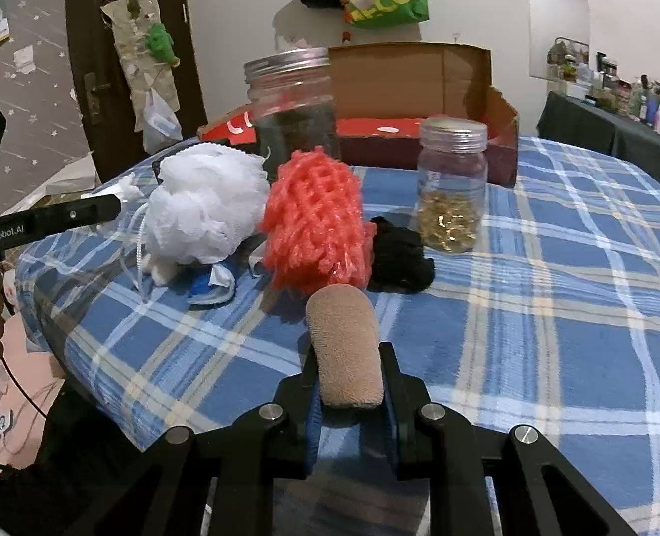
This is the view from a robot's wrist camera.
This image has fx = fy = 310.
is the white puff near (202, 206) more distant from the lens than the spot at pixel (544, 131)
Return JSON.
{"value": false}

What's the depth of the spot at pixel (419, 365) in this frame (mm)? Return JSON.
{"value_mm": 123}

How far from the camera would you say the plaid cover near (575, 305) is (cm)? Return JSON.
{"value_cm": 12.9}

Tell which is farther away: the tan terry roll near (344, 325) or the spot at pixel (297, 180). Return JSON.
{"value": "spot at pixel (297, 180)"}

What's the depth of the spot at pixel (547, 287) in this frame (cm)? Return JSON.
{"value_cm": 14.4}

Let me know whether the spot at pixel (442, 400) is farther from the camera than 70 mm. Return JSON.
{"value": true}

